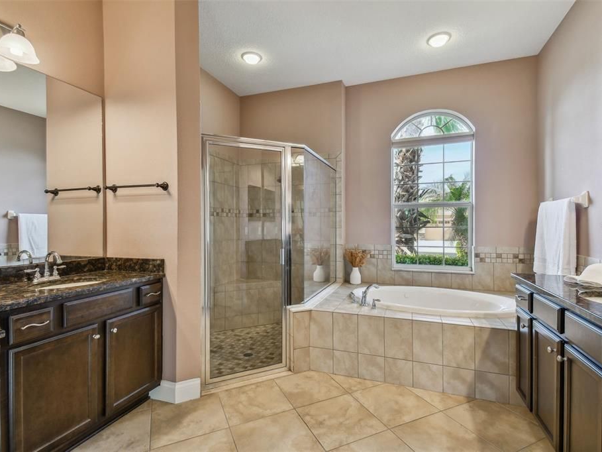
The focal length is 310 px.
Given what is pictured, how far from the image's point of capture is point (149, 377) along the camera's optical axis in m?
2.02

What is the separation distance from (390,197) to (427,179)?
18.1 inches

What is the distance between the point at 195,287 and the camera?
2162 mm

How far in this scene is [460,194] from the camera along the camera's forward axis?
3401 mm

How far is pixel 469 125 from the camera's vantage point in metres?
3.34

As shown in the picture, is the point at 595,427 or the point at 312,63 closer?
the point at 595,427

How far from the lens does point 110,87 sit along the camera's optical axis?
2.26 meters

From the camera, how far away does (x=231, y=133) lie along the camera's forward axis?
383 centimetres

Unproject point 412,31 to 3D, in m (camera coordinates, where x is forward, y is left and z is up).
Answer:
(2.69, -0.98, 1.70)

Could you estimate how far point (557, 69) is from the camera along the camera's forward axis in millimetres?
2662

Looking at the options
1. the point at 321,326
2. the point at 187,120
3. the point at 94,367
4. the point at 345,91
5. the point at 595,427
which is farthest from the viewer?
the point at 345,91

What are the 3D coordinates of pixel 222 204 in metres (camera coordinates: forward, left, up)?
(2.65, 0.68, 0.19)

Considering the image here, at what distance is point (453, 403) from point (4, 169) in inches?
124

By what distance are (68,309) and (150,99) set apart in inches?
56.9

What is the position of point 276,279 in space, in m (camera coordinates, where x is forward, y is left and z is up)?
(2.78, 0.22, -0.48)

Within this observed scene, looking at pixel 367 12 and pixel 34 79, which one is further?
pixel 367 12

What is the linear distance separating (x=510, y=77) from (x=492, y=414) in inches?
123

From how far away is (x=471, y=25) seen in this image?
261 cm

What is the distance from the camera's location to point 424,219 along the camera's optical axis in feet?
11.6

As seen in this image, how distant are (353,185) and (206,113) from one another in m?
1.85

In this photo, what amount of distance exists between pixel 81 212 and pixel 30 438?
4.47 ft

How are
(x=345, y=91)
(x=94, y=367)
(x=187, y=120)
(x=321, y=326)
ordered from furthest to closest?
(x=345, y=91), (x=321, y=326), (x=187, y=120), (x=94, y=367)

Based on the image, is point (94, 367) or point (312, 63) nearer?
point (94, 367)
